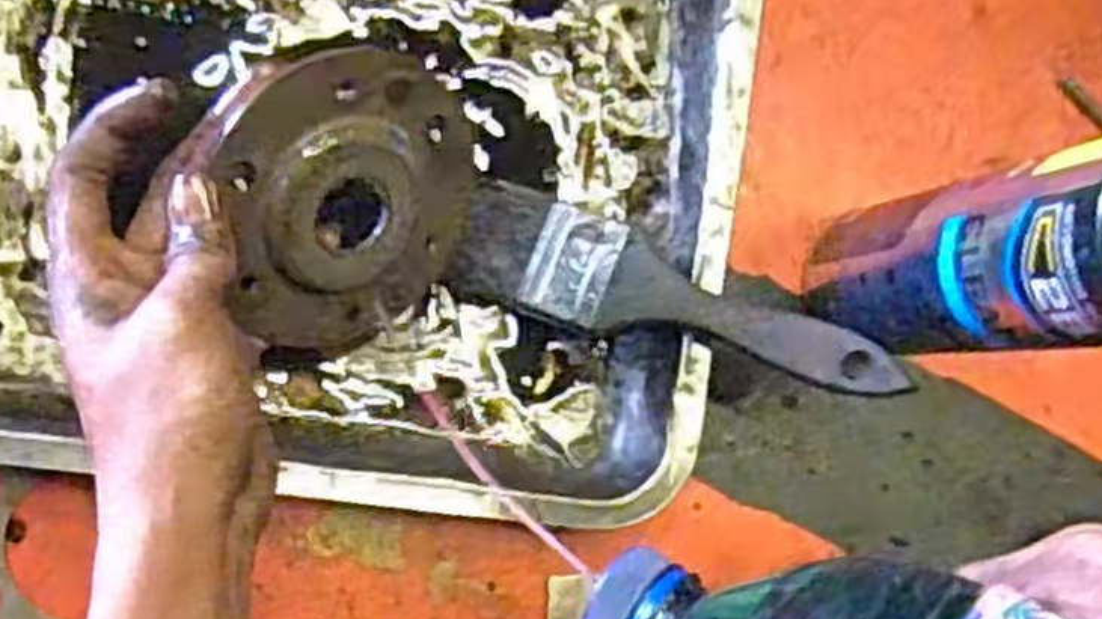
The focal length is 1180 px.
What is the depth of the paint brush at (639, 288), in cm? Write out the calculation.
Edge pixels: (458, 243), (914, 379)
True size parallel to the image plane: about 18.7 cm
Size in the image = sqrt((914 - 458)^2 + (379 - 243)^2) = 476 px
Distance = focal length * true size / size in the image = 1180 * 18.7 / 476 = 46.4 cm
